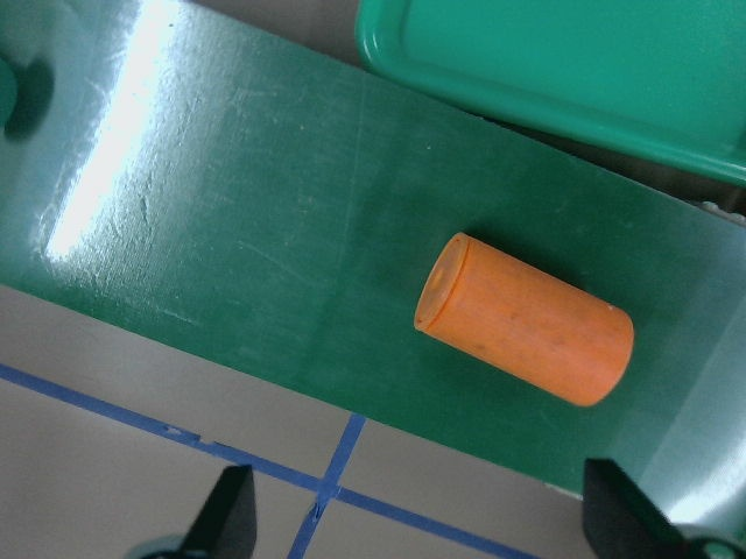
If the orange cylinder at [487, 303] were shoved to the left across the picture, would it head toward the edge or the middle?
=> the middle
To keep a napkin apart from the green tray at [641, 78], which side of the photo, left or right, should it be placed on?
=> left
